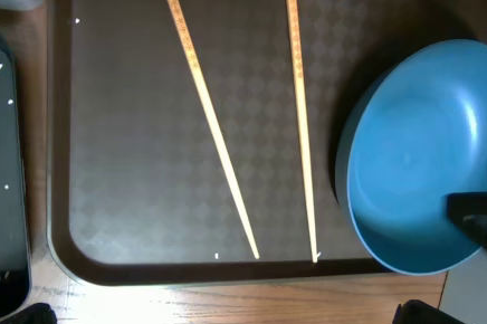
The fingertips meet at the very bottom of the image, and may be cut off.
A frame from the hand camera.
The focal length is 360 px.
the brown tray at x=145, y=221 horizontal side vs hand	left
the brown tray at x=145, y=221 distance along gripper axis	17.8 cm
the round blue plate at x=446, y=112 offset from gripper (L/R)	right: 21.5 cm
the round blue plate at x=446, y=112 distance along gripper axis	27.7 cm
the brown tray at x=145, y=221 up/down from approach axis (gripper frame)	down: 7.6 cm
